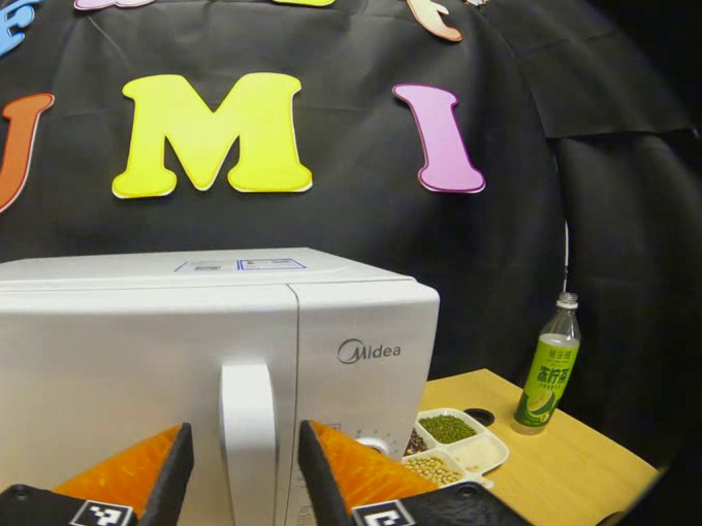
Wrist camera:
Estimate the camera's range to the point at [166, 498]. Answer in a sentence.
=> The point at [166, 498] sits about 6.4 cm away.
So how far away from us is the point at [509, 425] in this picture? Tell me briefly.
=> Estimated at 36.1 cm.
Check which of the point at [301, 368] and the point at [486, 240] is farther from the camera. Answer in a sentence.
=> It's the point at [486, 240].
